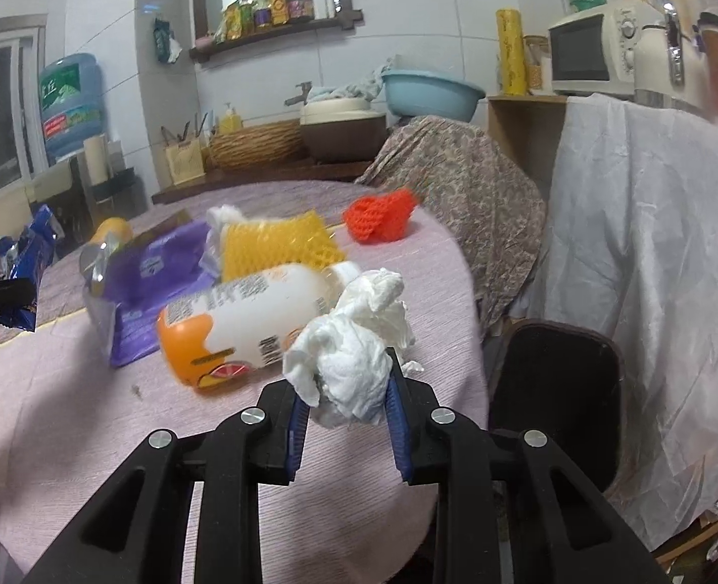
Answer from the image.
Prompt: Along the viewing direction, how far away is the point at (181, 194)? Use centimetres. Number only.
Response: 90.5

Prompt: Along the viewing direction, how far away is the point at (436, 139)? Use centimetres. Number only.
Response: 75.0

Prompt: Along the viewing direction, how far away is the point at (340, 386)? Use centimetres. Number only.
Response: 8.9

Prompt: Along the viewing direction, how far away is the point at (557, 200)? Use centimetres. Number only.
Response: 57.3

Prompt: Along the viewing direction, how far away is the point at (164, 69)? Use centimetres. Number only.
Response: 80.4

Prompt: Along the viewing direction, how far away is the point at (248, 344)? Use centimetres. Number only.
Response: 17.4

